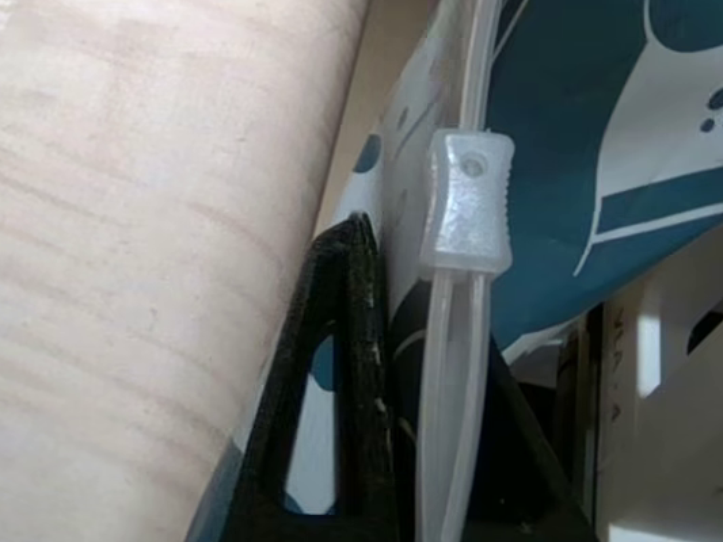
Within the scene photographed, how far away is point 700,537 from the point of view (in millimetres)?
409

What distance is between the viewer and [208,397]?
0.28 metres

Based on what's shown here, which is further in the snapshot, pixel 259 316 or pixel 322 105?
pixel 322 105

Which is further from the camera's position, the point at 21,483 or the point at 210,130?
the point at 210,130

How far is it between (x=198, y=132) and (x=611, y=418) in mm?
251

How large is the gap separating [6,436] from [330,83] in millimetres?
189

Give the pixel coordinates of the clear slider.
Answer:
(467, 198)

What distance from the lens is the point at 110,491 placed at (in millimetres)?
252

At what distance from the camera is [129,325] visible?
0.28 meters

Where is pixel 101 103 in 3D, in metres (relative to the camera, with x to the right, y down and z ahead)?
(-0.096, -0.062, 0.318)

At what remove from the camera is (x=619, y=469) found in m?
0.42

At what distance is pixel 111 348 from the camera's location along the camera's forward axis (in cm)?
27.3

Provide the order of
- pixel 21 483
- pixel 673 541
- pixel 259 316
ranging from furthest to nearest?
pixel 673 541
pixel 259 316
pixel 21 483

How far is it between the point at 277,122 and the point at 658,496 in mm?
226

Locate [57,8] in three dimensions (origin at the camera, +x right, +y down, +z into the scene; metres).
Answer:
(-0.118, -0.103, 0.336)

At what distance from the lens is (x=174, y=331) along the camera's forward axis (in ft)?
0.92

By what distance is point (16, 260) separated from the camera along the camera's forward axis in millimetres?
281

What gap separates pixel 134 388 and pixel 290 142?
115 mm
